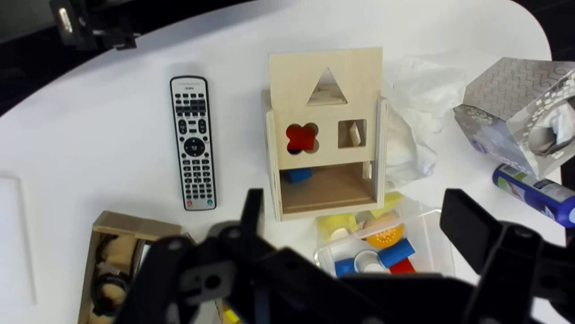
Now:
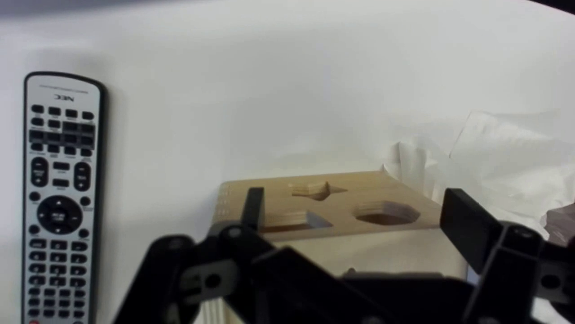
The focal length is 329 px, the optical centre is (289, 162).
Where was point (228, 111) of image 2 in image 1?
[266, 81]
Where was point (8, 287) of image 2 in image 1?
[171, 188]
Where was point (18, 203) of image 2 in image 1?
[170, 145]
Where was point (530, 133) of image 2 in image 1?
[440, 65]
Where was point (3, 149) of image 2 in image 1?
[160, 118]
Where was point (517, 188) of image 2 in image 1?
[430, 98]
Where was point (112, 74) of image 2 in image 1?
[206, 72]
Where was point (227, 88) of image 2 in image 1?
[264, 68]
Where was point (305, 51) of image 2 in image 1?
[303, 41]
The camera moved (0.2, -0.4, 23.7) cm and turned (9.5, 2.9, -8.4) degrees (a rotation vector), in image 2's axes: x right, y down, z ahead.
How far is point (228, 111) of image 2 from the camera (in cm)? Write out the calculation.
Match in image 1: (266, 81)
Lens distortion: small
Corrected for the turn = (266, 81) rotated by (-9.5, -2.9, 8.4) degrees = (258, 133)
Shift in x = 258 - 228 = 30 px
Pixels from centre = 258 - 289 = -31 px
Depth = (focal length × move right - pixels from centre × move ahead) / shift = (329 × 0.2 - (-31) × 23.7) / 30 = (65.8 - (-734.7)) / 30 = 800.5 / 30 = 26.7 cm
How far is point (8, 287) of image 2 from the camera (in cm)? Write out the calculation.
Match in image 1: (171, 188)
Lens distortion: small
Corrected for the turn = (171, 188) rotated by (-9.5, -2.9, 8.4) degrees = (142, 225)
Shift in x = 142 - 8 = 134 px
Pixels from centre = 142 - 289 = -147 px
Depth = (focal length × move right - pixels from centre × move ahead) / shift = (329 × 0.2 - (-147) × 23.7) / 134 = (65.8 - (-3483.9)) / 134 = 3549.7 / 134 = 26.5 cm
